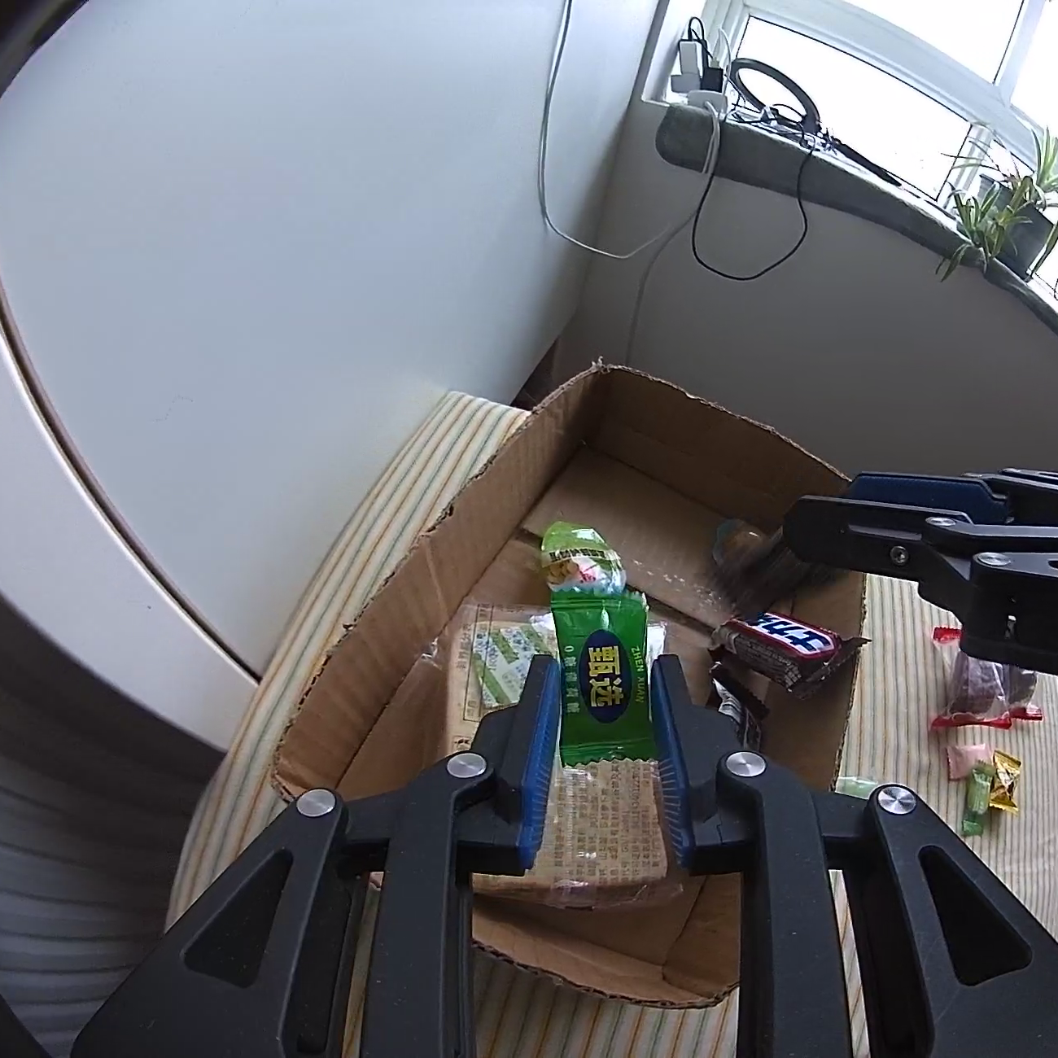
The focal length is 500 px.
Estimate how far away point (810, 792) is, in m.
0.072
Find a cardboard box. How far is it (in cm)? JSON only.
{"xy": [621, 453], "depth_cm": 29.7}
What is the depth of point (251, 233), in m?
0.107
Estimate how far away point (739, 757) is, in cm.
7.8
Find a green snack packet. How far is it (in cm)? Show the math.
Position in the image: (598, 630)
Endpoints: (598, 596), (608, 759)
Size in the image = sqrt((608 - 598)**2 + (759 - 596)**2) = 163 px
Physical size ~ 4.1 cm
Depth = focal length * physical size / size in the image = 500 * 4.1 / 163 = 12.6 cm
